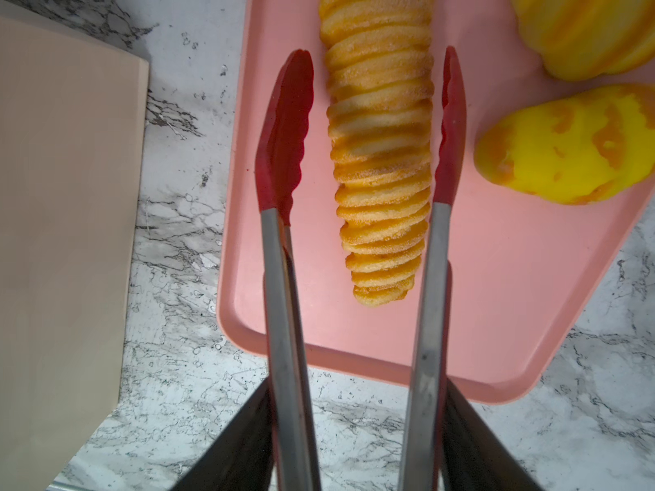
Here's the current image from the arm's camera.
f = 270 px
**If the ridged baguette at (x=381, y=170) stays put, which way does the pink tray at (x=508, y=298) go to reach it, right or left?
(A) left
(B) right**
A

**Should the gripper be moved down or up in the picture so that it moves away from the ridged baguette at (x=381, y=170)?
(A) up
(B) down**
B

**Moving the gripper 14 centimeters ahead, are its fingertips carried past the pink tray at (x=508, y=298)?
(A) No
(B) Yes**
B

**Does moving the pink tray at (x=508, y=298) to where the ridged baguette at (x=381, y=170) is mean moving it farther from the camera or closer to the camera?
(A) closer
(B) farther**
A

